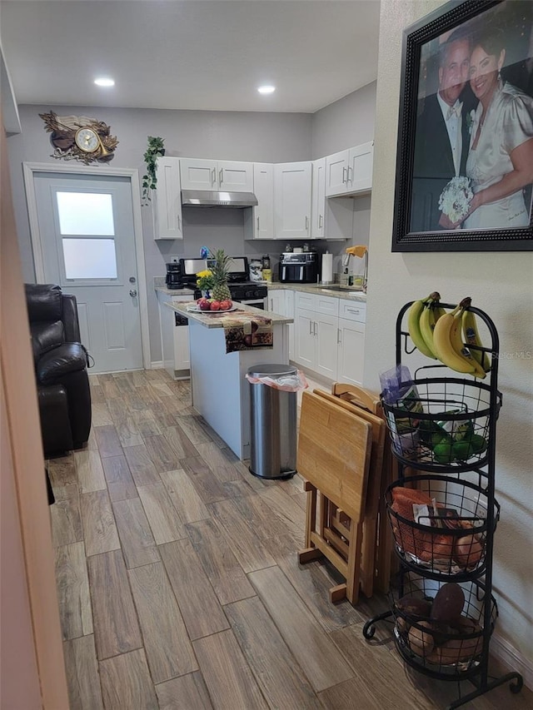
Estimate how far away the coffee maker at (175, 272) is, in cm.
492.2
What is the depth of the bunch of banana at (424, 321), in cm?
136.4
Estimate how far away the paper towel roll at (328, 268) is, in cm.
494.1
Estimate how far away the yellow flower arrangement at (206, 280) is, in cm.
333.1
